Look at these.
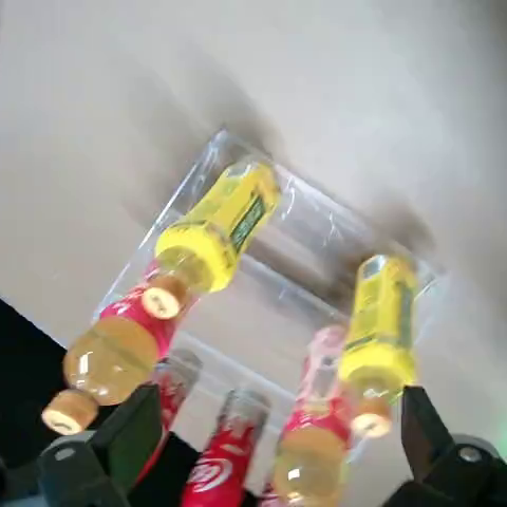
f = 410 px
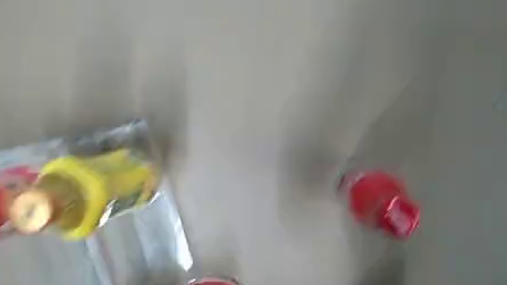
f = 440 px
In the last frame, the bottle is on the left.
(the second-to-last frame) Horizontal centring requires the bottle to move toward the left.
